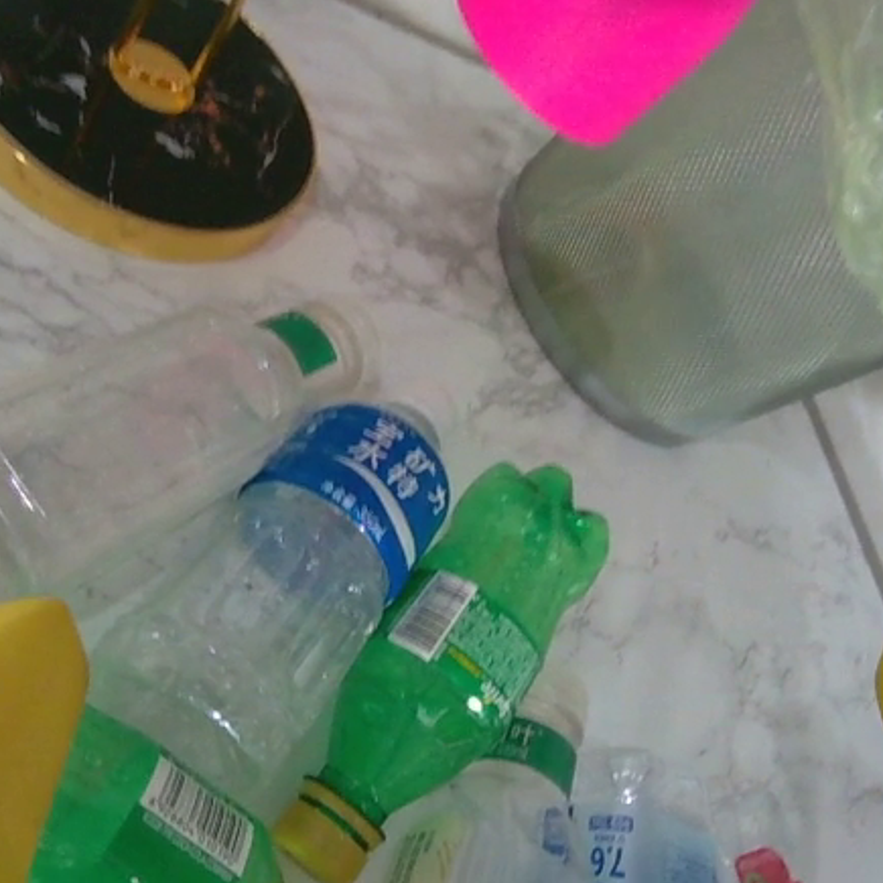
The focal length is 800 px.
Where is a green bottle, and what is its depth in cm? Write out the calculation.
Position in the image: (437, 685)
Edges: (375, 633), (511, 719)
Size in the image = √((511 − 375)² + (719 − 633)²) = 161 px
Real size ≈ 5.5 cm
Depth = focal length × real size / size in the image = 800 × 5.5 / 161 = 27.3 cm
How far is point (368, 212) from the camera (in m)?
0.409
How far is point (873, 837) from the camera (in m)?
0.466
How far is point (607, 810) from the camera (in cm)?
28.5
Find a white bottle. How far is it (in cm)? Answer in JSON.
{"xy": [53, 473], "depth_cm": 20.3}
